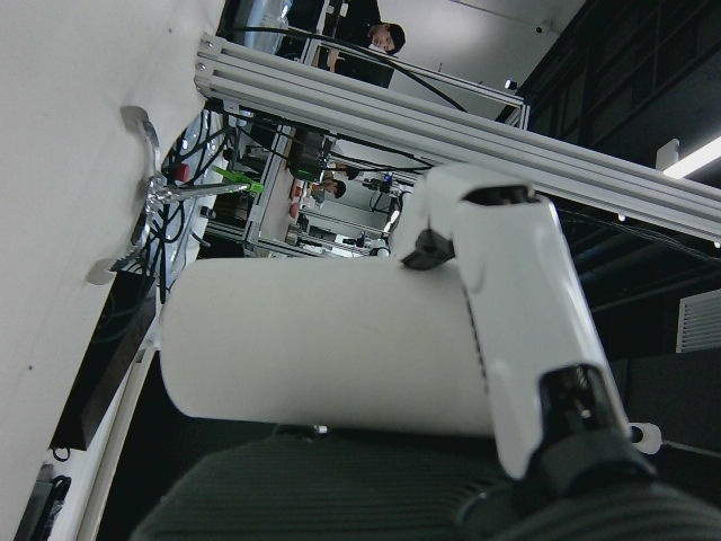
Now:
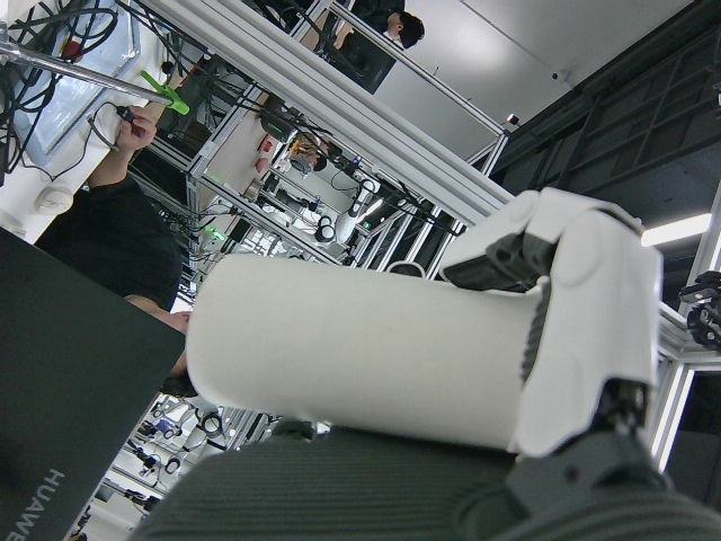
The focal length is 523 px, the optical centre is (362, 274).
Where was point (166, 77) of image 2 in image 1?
[227, 163]
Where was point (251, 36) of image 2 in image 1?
[370, 107]
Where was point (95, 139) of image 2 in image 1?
[192, 242]
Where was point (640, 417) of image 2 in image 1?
on the gripper
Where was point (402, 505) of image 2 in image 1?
on the gripper
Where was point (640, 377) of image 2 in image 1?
on the gripper
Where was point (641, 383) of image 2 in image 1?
on the gripper
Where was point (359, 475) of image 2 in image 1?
on the gripper
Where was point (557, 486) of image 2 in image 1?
on the gripper
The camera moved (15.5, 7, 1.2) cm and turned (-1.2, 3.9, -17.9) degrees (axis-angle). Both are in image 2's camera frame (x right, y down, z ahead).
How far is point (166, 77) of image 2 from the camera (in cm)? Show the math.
Same point in image 1: (227, 163)
Lens distortion: small
With the camera's turn undone = (227, 163) rotated by (1.2, -3.9, 17.9) degrees = (232, 107)
Shift in x = 232 − 166 = 66 px
Pixels from centre = 232 − 362 = -130 px
Depth = (focal length × move right − pixels from centre × move ahead) ÷ shift = (523 × 15.5 − (-130) × 1.2) ÷ 66 = (8106.5 − (-156)) ÷ 66 = 8262.5 ÷ 66 = 125.2 cm
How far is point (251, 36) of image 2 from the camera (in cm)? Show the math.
Same point in image 1: (370, 107)
Lens distortion: small
With the camera's turn undone = (370, 107) rotated by (1.2, -3.9, 17.9) degrees = (388, 100)
Shift in x = 388 − 251 = 137 px
Pixels from centre = 388 − 362 = 26 px
Depth = (focal length × move right − pixels from centre × move ahead) ÷ shift = (523 × 15.5 − 26 × 1.2) ÷ 137 = (8106.5 − 31.2) ÷ 137 = 8075.3 ÷ 137 = 58.9 cm
